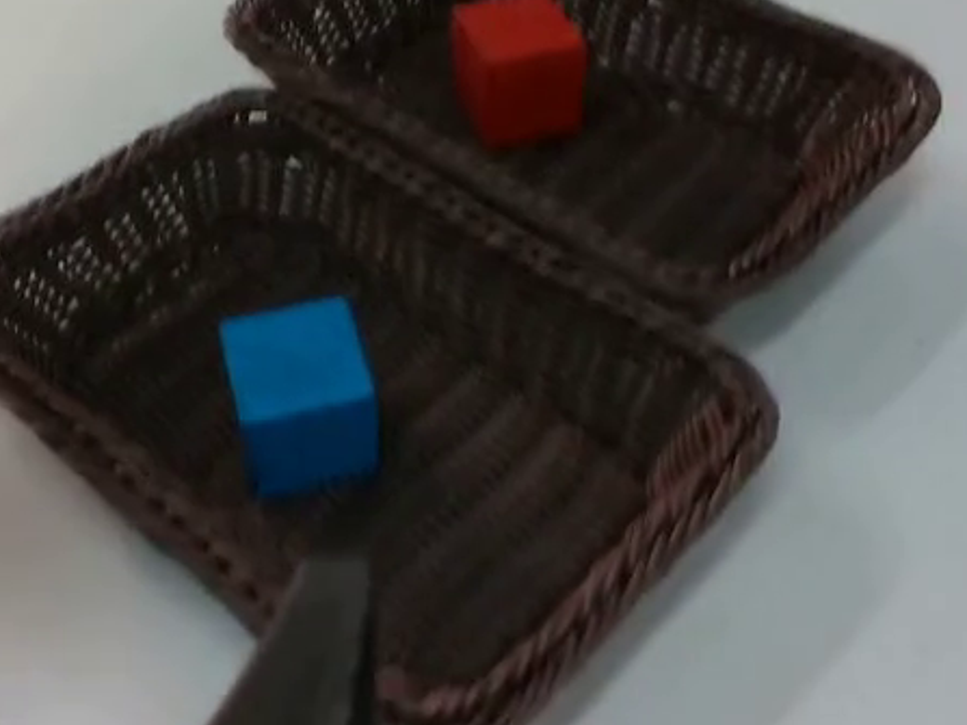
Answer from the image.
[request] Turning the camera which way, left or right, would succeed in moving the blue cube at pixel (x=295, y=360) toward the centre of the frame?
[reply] left
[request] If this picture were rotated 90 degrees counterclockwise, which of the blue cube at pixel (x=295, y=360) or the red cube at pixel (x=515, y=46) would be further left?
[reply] the red cube
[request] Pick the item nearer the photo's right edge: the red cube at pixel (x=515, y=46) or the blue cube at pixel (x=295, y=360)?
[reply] the red cube
